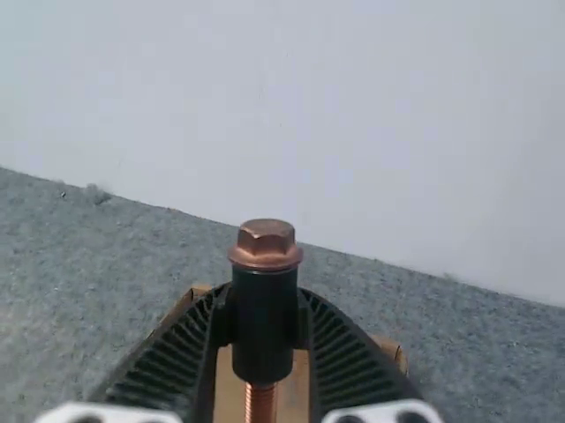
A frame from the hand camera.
What's the z-distance of point (194,380) from the camera? Roughly is fine. Write numbers in words.

Eighty-four millimetres.

So how far away from us is point (522,63) in this picture? Roughly is fine. Write numbers in words.

Two hundred seventy-one millimetres.

How far is the copper bolt at (266,243) away from point (194,380)? Roughly is fine. Write numbers in words.

Thirty-eight millimetres.

Which is more close to camera, the copper bolt at (266,243) or point (1,246)?

The copper bolt at (266,243).

What's the spatial distance between point (174,366) and point (382,333)? Roughly is fine. Write numbers in words.

Two hundred fifty-one millimetres.

